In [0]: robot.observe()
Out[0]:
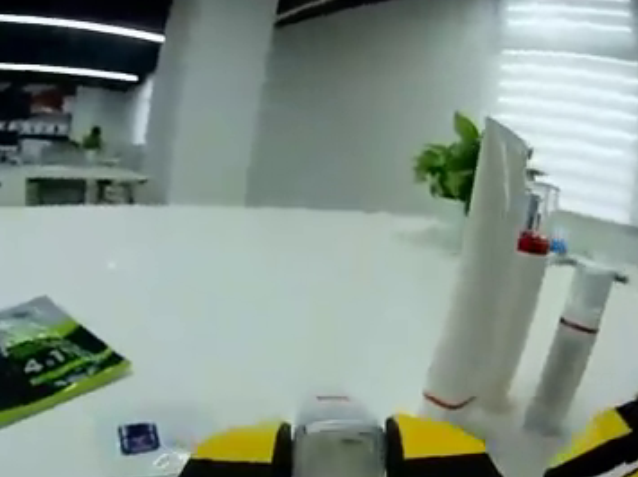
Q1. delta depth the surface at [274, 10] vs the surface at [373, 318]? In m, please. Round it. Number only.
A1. 2.4

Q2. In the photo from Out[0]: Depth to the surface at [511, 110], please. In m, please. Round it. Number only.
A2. 2.2

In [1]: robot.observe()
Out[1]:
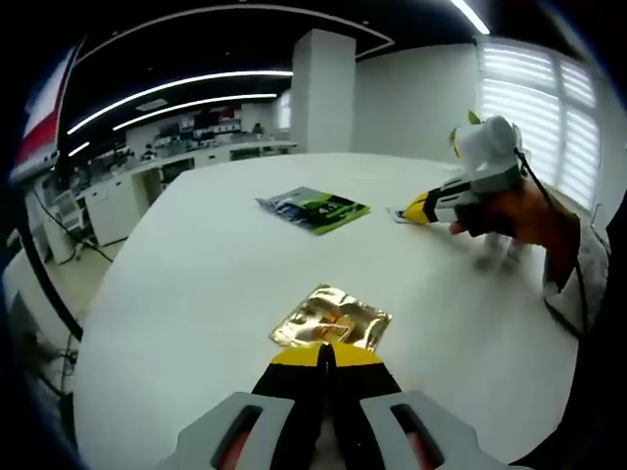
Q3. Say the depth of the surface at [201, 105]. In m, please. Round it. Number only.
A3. 3.5

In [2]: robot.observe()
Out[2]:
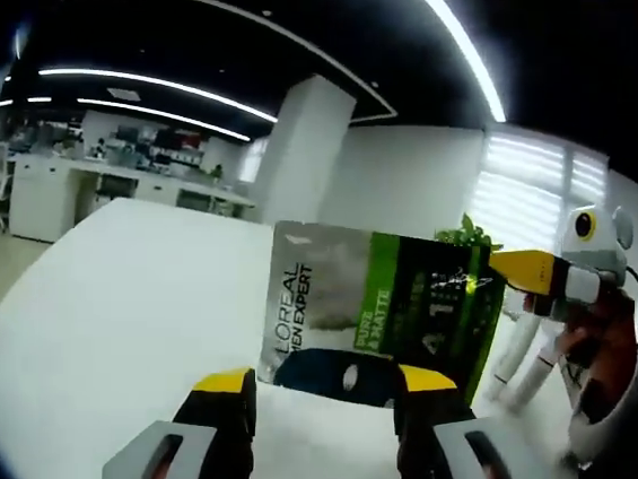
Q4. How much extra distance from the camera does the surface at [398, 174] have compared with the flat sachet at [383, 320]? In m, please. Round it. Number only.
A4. 2.9

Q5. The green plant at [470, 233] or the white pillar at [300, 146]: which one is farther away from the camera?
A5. white pillar

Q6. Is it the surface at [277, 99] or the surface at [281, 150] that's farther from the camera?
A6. surface at [277, 99]

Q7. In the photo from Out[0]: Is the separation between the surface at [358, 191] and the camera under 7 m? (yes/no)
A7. Yes.

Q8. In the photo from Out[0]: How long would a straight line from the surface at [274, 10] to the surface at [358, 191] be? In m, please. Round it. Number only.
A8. 1.7

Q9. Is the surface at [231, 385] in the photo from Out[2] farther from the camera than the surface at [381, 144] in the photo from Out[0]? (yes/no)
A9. No.

